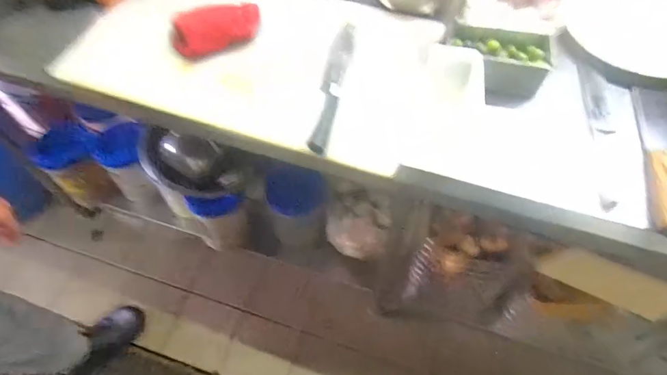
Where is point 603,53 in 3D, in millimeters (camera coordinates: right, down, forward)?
(603, -299, 946)

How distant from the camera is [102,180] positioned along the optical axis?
127.9 cm

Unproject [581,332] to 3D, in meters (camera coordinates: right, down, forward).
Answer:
(0.609, 0.356, 1.038)

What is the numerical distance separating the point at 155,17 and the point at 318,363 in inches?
41.20

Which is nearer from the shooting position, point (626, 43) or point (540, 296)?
point (626, 43)

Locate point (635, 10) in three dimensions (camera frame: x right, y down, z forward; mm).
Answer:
(643, -376, 901)

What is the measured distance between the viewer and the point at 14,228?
772 mm

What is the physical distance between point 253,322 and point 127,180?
1.944 feet

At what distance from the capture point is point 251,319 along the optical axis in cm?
134.8

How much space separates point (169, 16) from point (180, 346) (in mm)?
932

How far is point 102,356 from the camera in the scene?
1.194 m

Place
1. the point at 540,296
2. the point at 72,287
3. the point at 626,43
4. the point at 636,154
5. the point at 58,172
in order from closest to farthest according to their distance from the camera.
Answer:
the point at 636,154 → the point at 626,43 → the point at 540,296 → the point at 58,172 → the point at 72,287

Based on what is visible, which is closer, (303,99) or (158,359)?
(303,99)

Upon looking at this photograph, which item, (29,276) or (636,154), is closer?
(636,154)

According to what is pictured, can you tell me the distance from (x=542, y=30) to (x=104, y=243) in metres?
1.382

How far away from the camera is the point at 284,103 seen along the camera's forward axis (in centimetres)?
66.9

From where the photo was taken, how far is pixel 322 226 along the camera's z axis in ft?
3.859

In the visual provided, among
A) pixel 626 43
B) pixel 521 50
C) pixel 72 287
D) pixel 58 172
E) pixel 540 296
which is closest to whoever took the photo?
pixel 521 50

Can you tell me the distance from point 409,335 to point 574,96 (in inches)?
31.83

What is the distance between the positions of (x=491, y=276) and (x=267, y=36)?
2.673ft

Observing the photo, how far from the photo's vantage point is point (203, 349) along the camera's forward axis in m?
1.255

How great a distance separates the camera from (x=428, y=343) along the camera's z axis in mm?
1209

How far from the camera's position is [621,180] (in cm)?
61.0
